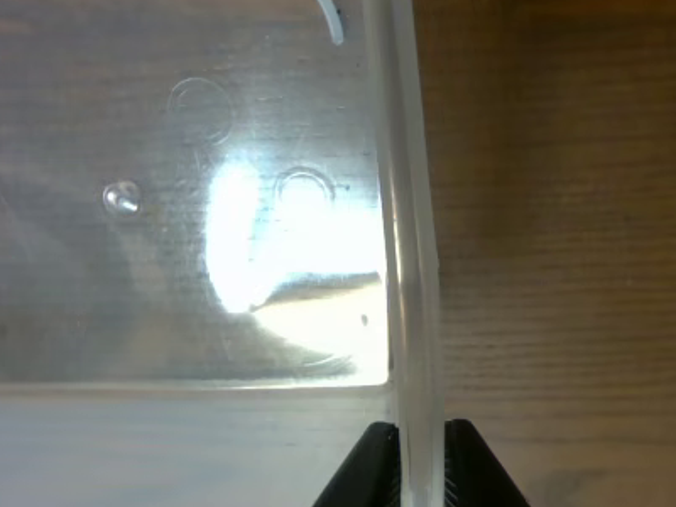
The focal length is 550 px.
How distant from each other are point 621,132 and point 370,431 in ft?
0.411

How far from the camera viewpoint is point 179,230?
0.640ft

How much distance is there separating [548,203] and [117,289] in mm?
155

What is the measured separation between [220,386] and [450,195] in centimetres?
12.1

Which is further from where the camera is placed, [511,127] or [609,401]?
[609,401]

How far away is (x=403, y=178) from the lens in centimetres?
17.4

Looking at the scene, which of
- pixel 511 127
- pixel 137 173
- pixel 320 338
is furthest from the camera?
pixel 320 338

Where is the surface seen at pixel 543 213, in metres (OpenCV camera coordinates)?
(0.067, -0.013, 0.172)

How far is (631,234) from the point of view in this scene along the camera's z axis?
6.73 inches

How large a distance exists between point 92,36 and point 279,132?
0.192 ft

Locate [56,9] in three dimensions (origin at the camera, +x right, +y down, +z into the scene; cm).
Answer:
(-7.8, -6.9, 16.7)

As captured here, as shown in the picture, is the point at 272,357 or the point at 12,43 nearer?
the point at 12,43

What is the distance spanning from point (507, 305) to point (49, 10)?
0.168 m

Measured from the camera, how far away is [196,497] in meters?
0.260

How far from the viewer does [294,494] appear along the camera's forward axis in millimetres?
252

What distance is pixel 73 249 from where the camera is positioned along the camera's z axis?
0.205 metres

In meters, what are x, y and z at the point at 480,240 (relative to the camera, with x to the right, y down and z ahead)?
(0.048, -0.004, 0.180)

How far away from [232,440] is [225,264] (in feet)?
0.282

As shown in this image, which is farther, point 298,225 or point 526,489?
point 526,489

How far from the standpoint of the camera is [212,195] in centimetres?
18.7

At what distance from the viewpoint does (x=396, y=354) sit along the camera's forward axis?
20.3 centimetres

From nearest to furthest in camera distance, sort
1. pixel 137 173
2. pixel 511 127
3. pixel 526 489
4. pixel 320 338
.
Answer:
1. pixel 511 127
2. pixel 137 173
3. pixel 320 338
4. pixel 526 489

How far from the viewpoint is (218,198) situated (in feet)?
0.616
